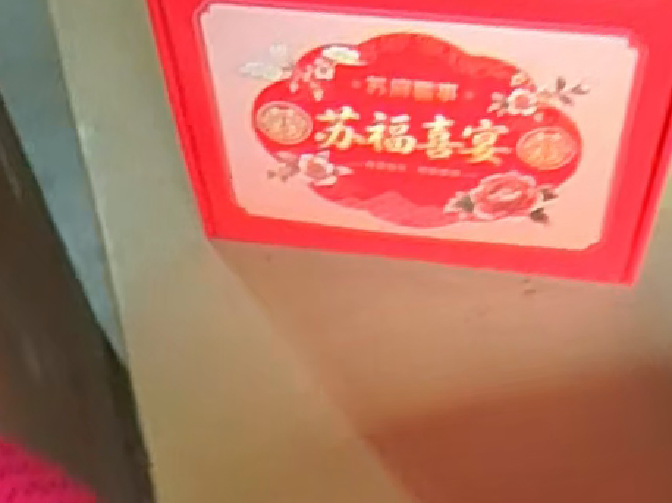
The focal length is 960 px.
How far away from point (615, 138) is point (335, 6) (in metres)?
0.199

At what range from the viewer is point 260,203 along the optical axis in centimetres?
71.6

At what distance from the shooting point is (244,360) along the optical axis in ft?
2.268

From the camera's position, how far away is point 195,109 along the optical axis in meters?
0.668

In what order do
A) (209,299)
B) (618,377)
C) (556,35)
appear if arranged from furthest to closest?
1. (209,299)
2. (618,377)
3. (556,35)

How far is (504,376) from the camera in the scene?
26.43 inches

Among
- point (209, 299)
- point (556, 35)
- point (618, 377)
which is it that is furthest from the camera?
point (209, 299)

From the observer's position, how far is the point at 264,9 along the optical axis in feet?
1.913

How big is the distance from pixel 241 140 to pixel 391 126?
0.366 ft

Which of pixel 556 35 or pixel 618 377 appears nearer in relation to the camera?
pixel 556 35

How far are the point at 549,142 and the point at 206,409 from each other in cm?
29.2

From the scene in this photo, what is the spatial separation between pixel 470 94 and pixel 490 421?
22.5 centimetres

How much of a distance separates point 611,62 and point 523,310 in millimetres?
214

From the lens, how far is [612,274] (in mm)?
703

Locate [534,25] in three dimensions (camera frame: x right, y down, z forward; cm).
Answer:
(11.8, -13.3, 55.2)

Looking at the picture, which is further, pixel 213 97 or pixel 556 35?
pixel 213 97

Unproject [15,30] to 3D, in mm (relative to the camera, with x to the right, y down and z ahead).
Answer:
(-580, -403, 1746)

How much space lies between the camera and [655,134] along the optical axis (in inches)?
23.68

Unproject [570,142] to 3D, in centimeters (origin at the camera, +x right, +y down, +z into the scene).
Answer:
(15.2, -7.0, 61.1)

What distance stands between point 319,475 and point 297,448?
2.3cm

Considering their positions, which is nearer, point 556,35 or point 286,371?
point 556,35

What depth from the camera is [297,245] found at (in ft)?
2.448

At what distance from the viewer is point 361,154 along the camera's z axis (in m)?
0.659
